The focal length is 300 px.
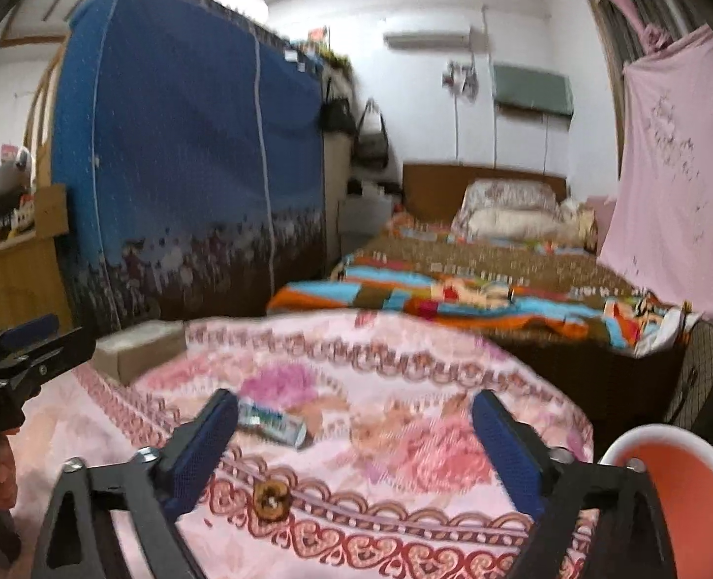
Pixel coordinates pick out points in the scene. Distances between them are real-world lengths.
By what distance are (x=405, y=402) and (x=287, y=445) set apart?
0.336 ft

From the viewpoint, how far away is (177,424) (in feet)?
0.66

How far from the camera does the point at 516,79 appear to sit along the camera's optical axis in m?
1.84

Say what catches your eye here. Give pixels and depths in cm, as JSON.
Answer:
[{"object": "small brown scrap", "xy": [270, 501], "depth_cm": 14.6}]

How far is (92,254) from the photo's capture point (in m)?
0.62

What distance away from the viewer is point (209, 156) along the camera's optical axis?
3.036ft

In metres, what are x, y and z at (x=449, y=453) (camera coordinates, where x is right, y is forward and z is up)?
(0.065, 0.182, -0.113)

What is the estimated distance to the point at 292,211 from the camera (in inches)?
59.73

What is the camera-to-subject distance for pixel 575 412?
0.22 metres

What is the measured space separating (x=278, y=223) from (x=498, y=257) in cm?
107.8

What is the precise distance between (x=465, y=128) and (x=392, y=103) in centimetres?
68.0

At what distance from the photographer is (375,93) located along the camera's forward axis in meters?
2.34

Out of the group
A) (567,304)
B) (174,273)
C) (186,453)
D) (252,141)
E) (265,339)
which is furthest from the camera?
(252,141)

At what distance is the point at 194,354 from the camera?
34.2 centimetres

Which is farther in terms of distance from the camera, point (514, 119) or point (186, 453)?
point (514, 119)

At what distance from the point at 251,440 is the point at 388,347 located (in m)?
0.16

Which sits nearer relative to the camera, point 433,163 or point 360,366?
point 360,366

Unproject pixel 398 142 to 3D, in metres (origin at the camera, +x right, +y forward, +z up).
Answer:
(0.374, 2.435, 1.295)
